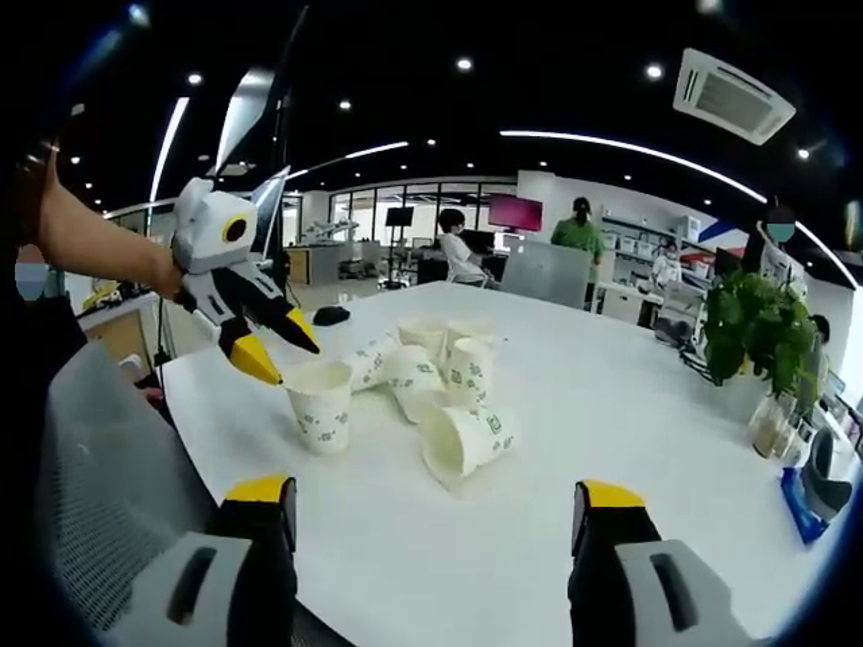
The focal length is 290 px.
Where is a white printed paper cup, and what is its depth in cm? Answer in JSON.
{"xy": [367, 360], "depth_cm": 37.1}
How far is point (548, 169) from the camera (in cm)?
419.9
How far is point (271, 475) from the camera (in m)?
0.23
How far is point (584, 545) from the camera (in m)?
0.07
